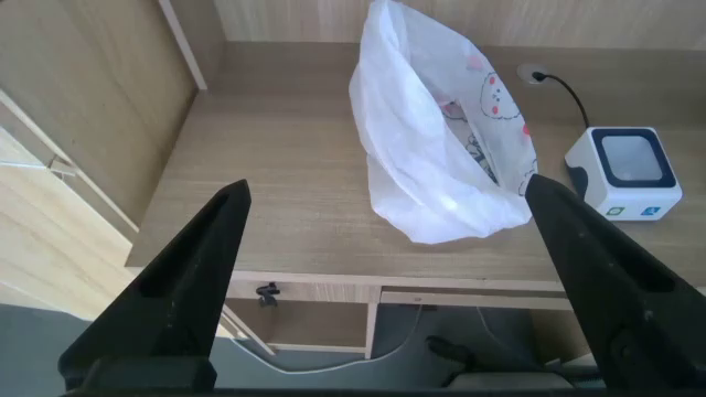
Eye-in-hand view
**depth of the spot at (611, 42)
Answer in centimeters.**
66.7 cm

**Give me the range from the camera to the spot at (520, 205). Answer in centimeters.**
42.2 cm

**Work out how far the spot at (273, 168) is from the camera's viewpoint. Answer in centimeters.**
52.5 cm

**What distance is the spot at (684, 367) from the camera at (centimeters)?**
6.7 cm

